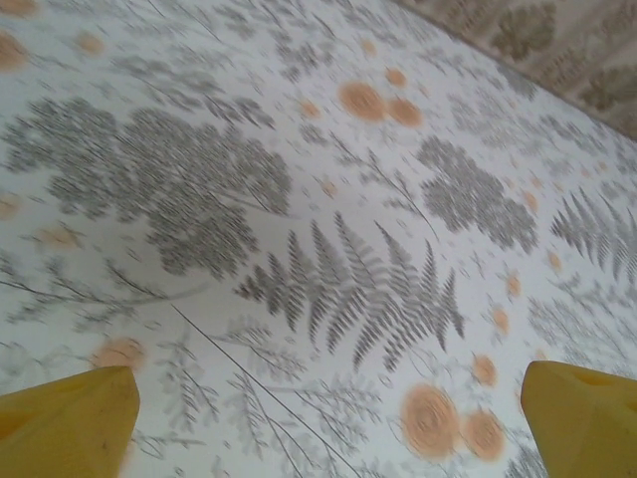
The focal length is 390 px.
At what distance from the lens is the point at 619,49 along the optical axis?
1.425ft

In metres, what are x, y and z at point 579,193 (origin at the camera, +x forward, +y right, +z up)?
(0.391, 0.262, 0.047)

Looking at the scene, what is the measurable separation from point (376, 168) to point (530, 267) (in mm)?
153

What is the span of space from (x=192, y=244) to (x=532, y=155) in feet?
1.116

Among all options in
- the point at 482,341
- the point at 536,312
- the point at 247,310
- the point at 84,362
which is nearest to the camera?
the point at 84,362

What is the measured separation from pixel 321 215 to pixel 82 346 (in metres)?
0.152

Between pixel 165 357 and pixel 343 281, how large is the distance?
0.111 m

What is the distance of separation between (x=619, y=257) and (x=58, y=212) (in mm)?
462

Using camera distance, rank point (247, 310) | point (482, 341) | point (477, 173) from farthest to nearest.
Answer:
point (477, 173)
point (482, 341)
point (247, 310)

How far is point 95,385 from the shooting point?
0.263 feet

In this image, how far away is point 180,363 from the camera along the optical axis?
191mm

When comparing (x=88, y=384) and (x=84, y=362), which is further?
(x=84, y=362)

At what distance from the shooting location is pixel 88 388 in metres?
0.079

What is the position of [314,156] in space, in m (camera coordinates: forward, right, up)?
(0.275, -0.006, 0.059)

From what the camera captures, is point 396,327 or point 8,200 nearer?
point 8,200

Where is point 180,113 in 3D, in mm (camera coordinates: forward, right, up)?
(246, -90, 81)

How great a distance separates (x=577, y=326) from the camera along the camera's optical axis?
12.31 inches

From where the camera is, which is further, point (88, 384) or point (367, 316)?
point (367, 316)

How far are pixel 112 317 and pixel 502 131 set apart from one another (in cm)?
36.8

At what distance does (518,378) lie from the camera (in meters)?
0.268

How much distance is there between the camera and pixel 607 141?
45.9 centimetres

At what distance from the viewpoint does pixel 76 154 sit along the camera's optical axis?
21.0 cm

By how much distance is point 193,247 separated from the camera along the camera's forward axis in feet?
0.709
